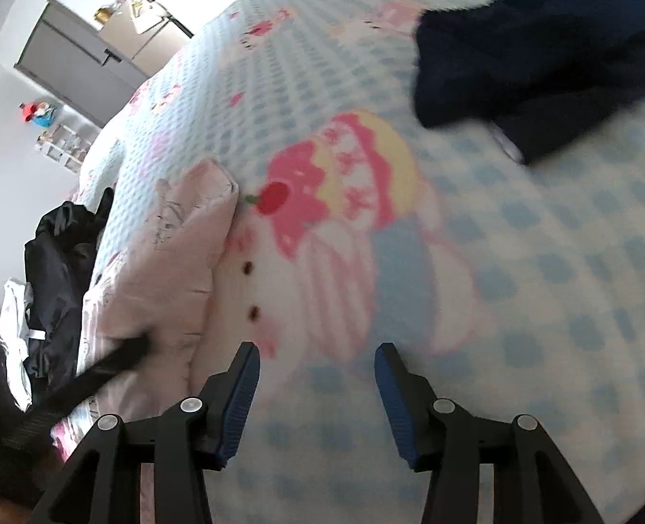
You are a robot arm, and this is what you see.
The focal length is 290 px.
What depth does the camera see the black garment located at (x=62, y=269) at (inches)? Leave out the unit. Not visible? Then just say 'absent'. 14.6
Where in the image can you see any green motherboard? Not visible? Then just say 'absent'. absent
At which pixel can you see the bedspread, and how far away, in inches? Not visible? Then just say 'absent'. (x=530, y=274), 3.9 inches
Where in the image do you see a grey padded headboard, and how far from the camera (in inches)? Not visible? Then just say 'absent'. absent
